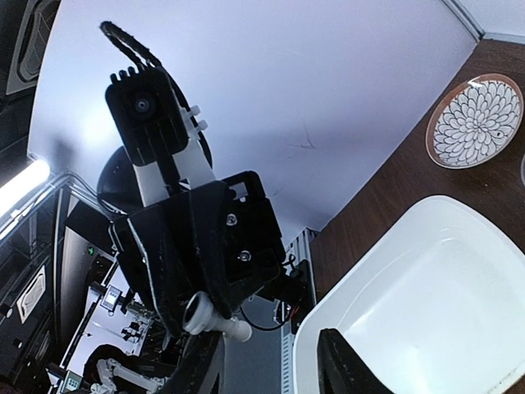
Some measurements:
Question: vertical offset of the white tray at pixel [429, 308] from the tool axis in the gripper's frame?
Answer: 7.5 inches down.

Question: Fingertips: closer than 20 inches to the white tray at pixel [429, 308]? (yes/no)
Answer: Yes.

